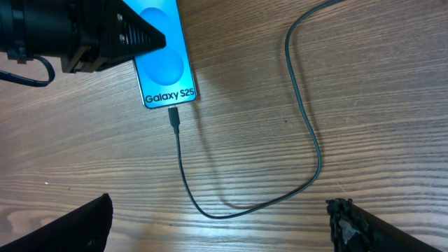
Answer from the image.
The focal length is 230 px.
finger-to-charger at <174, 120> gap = 0.234 metres
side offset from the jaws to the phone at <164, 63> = left: 0.076 metres
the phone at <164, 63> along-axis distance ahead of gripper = 0.230 metres
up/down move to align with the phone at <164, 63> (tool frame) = up: 0.022 metres
